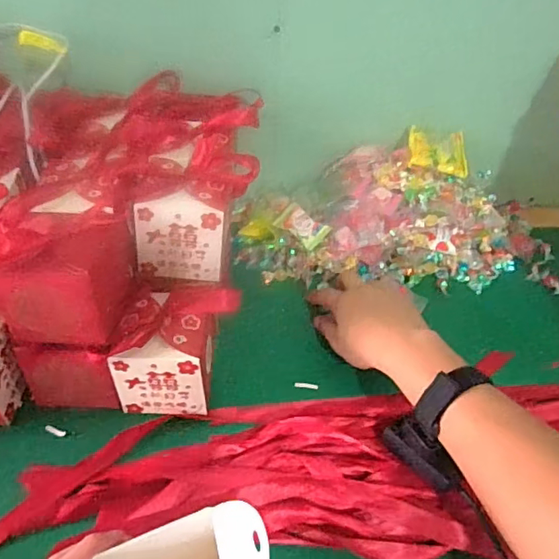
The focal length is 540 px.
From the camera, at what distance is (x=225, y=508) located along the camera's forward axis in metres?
0.350

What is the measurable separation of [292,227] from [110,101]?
10.51 inches

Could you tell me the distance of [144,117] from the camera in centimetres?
56.7

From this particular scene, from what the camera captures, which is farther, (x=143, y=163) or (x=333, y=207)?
(x=333, y=207)

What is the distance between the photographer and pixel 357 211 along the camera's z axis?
67.8 centimetres

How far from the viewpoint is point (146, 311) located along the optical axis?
0.491 meters

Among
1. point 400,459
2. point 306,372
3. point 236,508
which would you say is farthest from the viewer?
point 306,372

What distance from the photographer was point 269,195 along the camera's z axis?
2.511 feet

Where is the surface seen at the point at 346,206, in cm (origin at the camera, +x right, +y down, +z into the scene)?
(8.6, -9.3, 68.7)

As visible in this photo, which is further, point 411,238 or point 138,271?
point 411,238

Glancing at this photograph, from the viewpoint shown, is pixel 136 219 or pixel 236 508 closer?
pixel 236 508

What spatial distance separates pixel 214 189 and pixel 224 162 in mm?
34

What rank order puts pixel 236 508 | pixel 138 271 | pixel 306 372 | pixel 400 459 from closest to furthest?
pixel 236 508
pixel 400 459
pixel 138 271
pixel 306 372

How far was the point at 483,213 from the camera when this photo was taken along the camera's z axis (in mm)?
692

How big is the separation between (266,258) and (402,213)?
181mm

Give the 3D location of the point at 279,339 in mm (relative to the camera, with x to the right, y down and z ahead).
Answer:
(-1, 73, 648)

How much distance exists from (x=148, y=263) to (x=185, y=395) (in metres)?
0.131

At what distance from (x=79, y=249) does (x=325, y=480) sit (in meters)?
0.282

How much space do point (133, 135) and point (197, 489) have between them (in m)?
0.350

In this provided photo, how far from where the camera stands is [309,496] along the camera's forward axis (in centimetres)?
45.4

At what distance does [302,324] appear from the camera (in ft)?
2.121

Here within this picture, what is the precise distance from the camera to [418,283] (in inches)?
26.64

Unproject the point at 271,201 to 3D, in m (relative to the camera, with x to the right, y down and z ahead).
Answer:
(-0.011, -0.111, 0.758)
